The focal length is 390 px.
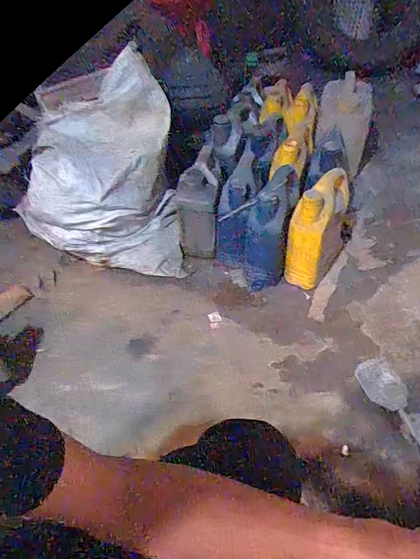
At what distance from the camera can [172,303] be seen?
1058 mm

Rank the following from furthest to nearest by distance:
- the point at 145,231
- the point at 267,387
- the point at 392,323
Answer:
the point at 145,231 → the point at 392,323 → the point at 267,387

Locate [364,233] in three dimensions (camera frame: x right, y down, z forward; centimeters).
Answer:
(48.5, -14.4, 122.1)

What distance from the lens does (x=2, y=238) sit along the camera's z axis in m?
1.07

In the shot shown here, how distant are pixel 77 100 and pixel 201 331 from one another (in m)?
0.70

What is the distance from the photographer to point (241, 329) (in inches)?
39.78

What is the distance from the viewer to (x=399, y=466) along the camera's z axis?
756 mm

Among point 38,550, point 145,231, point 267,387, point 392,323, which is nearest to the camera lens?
point 38,550

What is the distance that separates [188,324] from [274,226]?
1.142ft

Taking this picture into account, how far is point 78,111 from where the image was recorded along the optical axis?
1.04 m

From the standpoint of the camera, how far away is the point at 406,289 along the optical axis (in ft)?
3.51

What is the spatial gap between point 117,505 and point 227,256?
2.780 feet

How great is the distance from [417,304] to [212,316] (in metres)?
0.55

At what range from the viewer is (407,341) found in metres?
0.96

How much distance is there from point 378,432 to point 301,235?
1.642ft

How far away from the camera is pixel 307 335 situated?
991 mm

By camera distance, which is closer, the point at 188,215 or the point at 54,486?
the point at 54,486

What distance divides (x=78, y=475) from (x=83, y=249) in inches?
32.94

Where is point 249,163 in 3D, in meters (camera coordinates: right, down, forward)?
(0.104, -0.306, 1.027)

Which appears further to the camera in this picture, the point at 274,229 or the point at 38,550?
the point at 274,229

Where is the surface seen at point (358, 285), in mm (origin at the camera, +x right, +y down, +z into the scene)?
(411, 15, 1081)

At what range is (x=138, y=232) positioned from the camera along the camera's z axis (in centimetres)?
108.7

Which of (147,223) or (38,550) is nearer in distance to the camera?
(38,550)
